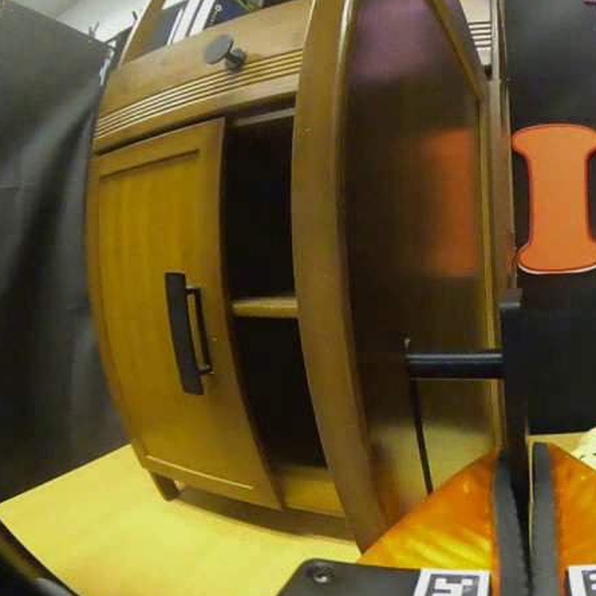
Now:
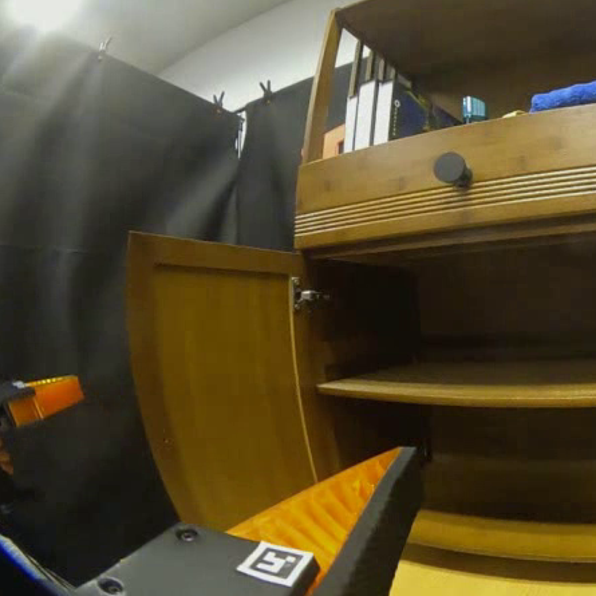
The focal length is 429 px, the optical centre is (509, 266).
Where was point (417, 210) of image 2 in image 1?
[190, 99]
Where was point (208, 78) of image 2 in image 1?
[95, 13]
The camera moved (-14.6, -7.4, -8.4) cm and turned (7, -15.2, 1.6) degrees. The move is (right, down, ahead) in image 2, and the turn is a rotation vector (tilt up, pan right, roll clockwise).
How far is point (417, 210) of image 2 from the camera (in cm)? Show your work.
Match in image 1: (190, 99)
Lens distortion: too large to triangulate
Depth ≈ 55.3 cm
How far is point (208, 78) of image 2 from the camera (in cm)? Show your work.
Match in image 1: (95, 13)
Lens distortion: too large to triangulate
Depth ≈ 197.8 cm
